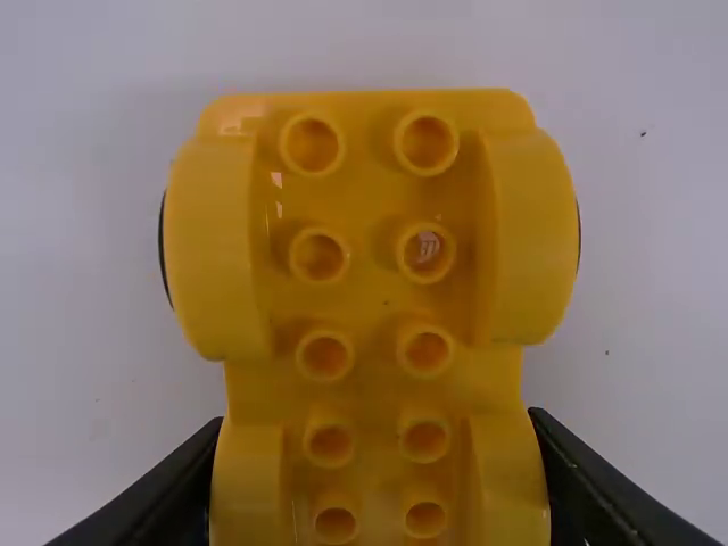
direct distance the yellow chassis at [370, 286]–pixel [233, 118] ... 3.4 cm
pixel [606, 36] z distance from camera ... 9.0 cm
deeper of pixel [233, 118] and pixel [18, 123] ... pixel [18, 123]
straight-line distance pixel [365, 512] to pixel [402, 130] ... 6.7 cm
d(pixel [18, 123], pixel [499, 148]) ... 10.8 cm
camera range to the yellow chassis at [370, 286] ... 7.3 cm
pixel [482, 407] distance from pixel [606, 36] ... 7.9 cm
